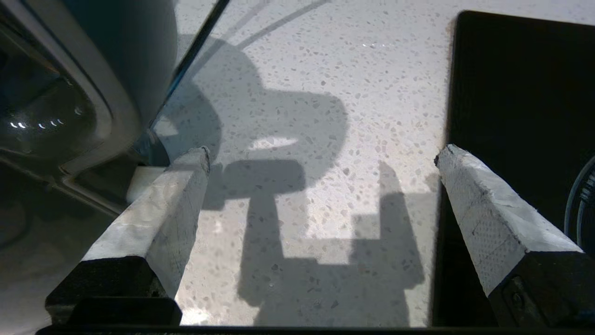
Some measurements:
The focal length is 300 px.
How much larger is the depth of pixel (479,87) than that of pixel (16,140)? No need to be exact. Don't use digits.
twelve centimetres
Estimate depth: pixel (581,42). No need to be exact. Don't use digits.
twenty-two centimetres
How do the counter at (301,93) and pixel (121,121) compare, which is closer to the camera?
pixel (121,121)
